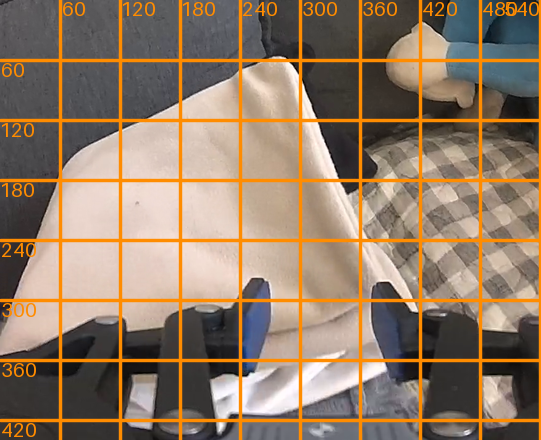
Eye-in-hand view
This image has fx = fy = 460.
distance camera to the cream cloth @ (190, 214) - 0.234 m
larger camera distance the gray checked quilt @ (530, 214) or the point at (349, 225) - the gray checked quilt @ (530, 214)
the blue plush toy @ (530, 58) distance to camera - 0.319 m
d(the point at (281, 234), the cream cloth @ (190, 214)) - 0.049 m
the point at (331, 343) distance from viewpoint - 0.200 m
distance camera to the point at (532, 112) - 0.407 m
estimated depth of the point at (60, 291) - 0.209 m
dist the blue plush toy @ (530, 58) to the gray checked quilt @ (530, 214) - 0.132 m
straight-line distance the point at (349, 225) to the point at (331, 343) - 0.054 m
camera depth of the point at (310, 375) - 0.213 m
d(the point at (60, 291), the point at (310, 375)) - 0.129 m
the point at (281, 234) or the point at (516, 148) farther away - the point at (516, 148)
